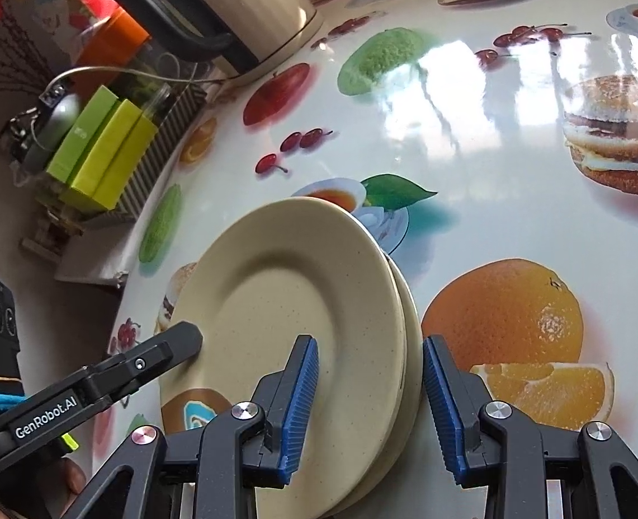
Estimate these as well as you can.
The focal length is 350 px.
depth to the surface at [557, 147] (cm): 12
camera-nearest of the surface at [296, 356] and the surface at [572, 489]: surface at [572, 489]
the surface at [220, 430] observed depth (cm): 7
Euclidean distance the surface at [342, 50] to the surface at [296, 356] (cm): 28
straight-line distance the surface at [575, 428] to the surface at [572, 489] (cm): 4
